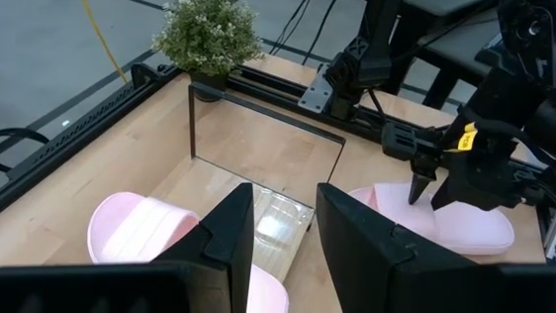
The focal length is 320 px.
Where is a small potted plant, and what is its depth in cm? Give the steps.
Location: (207, 40)
Edges: (175, 0), (241, 63)
Span in the image = √((241 - 175)² + (63 - 0)²) = 91 px
Physical span ≈ 15.5 cm
Depth = focal length · physical span / span in the image = 320 · 15.5 / 91 = 54.5 cm
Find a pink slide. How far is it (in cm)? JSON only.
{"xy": [473, 232], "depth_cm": 46.1}
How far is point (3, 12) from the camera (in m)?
2.66
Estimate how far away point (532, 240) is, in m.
0.50
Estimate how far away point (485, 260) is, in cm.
46.4
